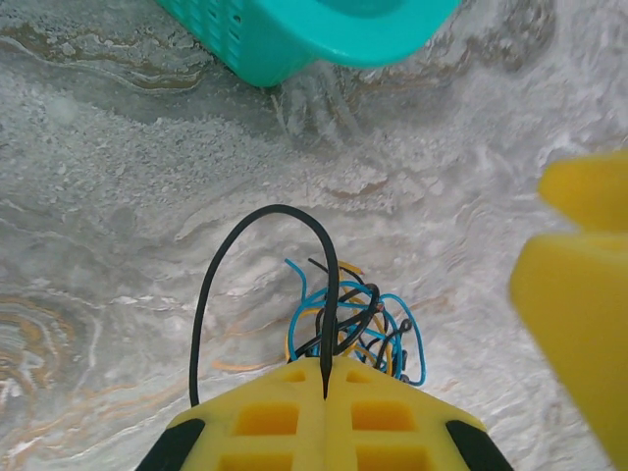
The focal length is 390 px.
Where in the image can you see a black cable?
[333, 294]

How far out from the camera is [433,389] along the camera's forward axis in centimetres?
21.9

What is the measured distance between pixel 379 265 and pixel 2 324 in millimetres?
173

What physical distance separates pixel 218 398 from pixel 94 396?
0.403 ft

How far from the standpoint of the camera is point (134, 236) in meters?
0.17

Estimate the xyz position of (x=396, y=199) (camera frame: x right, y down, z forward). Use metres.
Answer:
(0.045, -0.021, 0.224)

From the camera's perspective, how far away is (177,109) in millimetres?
185

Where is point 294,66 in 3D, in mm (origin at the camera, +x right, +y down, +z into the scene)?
(-10, -69, 157)

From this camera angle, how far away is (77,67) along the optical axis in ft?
0.56

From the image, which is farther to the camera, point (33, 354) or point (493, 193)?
point (493, 193)

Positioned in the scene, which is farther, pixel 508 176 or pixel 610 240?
pixel 508 176

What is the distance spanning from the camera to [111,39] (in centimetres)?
17.8

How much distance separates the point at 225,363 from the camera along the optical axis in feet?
0.59

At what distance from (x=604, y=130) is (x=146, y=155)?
33.2cm

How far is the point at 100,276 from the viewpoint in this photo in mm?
166

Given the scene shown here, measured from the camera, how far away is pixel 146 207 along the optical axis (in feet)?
0.58

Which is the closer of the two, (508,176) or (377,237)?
(377,237)
